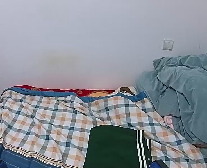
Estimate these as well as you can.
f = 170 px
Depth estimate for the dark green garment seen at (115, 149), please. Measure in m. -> 0.852 metres.
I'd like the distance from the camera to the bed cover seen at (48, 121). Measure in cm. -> 101.5 centimetres.
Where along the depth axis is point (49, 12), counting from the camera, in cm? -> 111.6 centimetres.
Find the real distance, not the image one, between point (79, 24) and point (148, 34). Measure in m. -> 0.510 metres.
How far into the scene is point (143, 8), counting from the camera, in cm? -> 115.1 centimetres.
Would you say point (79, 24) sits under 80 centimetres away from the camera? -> No.
